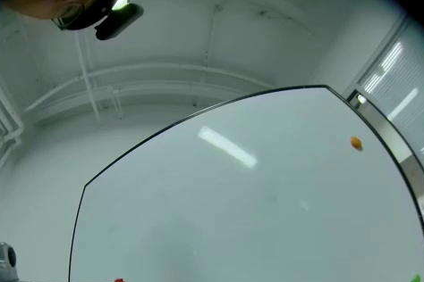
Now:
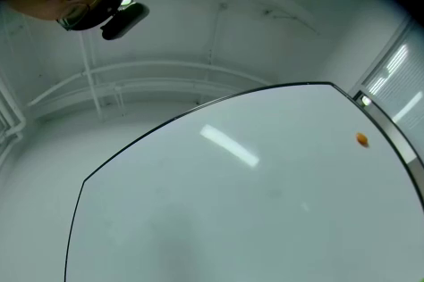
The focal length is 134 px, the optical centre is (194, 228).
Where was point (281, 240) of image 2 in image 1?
[278, 241]
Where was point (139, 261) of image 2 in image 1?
[144, 264]
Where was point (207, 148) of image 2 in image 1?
[207, 153]
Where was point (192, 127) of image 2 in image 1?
[191, 131]
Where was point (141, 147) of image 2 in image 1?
[142, 152]
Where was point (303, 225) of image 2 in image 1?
[299, 226]
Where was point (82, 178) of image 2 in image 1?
[83, 184]
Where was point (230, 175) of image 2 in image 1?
[229, 179]
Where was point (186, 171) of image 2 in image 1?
[187, 176]
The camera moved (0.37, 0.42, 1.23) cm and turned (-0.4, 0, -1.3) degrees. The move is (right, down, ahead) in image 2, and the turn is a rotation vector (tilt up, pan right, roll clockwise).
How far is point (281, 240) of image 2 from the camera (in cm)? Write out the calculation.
Match in image 1: (278, 241)
Lens distortion: too large to triangulate
Estimated depth ≈ 17.9 cm
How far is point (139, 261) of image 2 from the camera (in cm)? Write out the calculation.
Match in image 1: (144, 264)
Lens distortion: small
Corrected for the turn = (144, 264) rotated by (0.4, 0, 1.3) degrees = (143, 262)
Shift in x = 143 - 139 = 4 px, too small to triangulate
Estimated depth ≈ 28.1 cm
